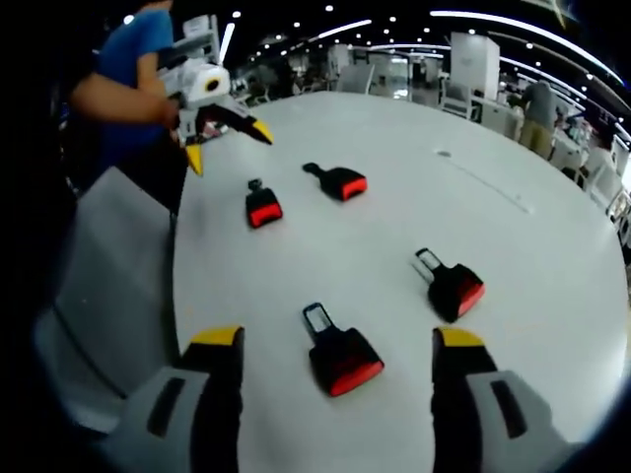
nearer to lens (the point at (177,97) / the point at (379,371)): point at (379,371)
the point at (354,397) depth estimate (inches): 5
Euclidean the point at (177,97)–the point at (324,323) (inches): 15
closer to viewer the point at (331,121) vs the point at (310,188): point at (310,188)
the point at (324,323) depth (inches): 7
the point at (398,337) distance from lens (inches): 7
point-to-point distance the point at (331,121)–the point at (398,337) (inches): 27
